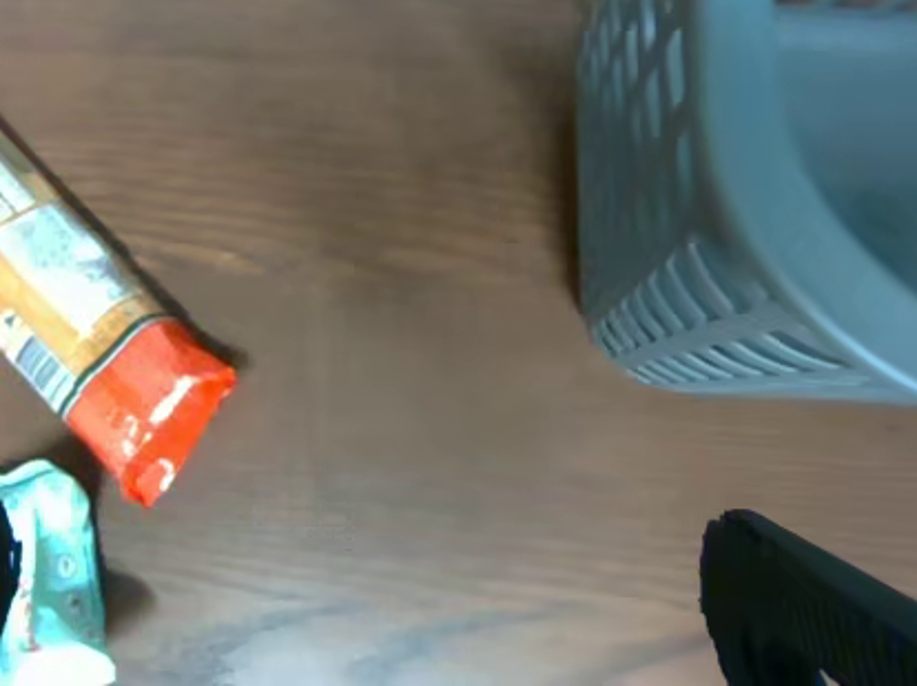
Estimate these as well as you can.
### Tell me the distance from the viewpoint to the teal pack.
approx. 32.5 cm

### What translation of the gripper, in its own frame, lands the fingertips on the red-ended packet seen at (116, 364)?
12.6 cm to the left, 12.9 cm down, 25.0 cm forward

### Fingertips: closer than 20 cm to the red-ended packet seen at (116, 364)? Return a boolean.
false

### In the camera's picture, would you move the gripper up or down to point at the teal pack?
down

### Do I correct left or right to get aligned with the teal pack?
left

